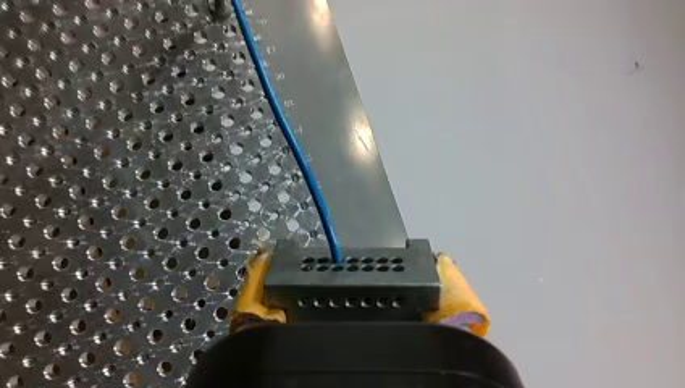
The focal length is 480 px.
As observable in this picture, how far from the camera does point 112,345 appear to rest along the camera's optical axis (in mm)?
292

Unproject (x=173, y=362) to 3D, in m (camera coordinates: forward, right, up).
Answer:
(0.295, -0.103, -0.094)

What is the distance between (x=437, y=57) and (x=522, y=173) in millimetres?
113

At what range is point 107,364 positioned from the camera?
0.290 m

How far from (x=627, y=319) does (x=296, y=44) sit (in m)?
0.317

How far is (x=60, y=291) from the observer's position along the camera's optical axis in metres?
0.291

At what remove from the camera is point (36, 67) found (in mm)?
308

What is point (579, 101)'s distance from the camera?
0.422 m

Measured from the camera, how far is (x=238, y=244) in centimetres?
31.5

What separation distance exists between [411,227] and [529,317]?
0.108 metres

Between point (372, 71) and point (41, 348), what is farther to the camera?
point (372, 71)

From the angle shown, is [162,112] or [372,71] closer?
[162,112]

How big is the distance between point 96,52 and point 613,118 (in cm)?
41.2

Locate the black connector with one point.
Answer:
[353, 280]

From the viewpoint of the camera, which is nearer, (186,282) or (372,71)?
(186,282)

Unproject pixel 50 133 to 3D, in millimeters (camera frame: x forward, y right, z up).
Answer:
(304, -182, 46)

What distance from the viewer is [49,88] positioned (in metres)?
0.307

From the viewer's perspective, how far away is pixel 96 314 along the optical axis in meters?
0.293
